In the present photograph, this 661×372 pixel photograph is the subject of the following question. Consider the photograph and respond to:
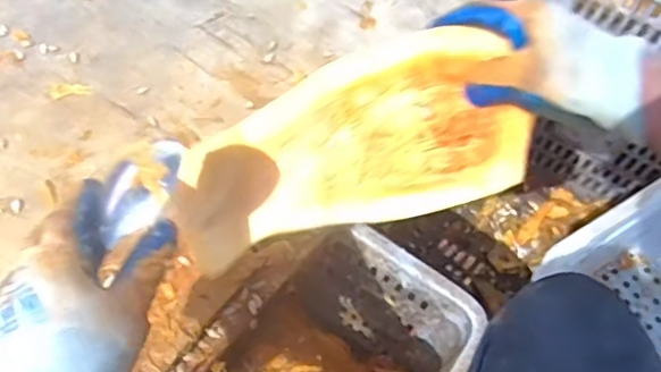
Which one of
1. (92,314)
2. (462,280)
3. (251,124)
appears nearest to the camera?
(92,314)

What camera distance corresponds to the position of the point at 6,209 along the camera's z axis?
584 mm

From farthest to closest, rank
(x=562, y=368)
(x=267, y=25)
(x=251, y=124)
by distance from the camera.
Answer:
1. (x=267, y=25)
2. (x=251, y=124)
3. (x=562, y=368)

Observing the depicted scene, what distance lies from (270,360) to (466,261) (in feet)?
1.27

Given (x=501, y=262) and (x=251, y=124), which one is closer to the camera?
(x=251, y=124)

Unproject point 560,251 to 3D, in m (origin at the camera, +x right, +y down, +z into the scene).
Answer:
(0.237, 0.067, 0.651)

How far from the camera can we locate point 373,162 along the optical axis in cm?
47.2

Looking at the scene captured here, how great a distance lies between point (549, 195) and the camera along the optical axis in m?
1.05

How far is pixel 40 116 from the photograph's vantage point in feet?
2.11

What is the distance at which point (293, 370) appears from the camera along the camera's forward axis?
686mm

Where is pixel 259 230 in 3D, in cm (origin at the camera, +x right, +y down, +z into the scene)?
(-5.4, 3.4, 47.9)

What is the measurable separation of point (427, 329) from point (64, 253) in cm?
46.2

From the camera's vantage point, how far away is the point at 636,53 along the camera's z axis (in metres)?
0.38

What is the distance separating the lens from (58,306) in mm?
332

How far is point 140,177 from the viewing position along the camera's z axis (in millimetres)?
371

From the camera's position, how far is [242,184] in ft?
1.61

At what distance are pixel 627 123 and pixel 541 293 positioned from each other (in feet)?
0.49

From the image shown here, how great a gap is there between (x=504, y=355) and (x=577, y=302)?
0.07 m

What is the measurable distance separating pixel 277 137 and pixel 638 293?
72.2 centimetres

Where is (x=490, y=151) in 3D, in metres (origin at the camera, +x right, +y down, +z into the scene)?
(0.110, -0.024, 0.437)

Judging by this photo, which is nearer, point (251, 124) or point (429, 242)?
point (251, 124)

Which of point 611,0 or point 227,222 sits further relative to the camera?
point 611,0

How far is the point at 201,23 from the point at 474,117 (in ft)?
1.33
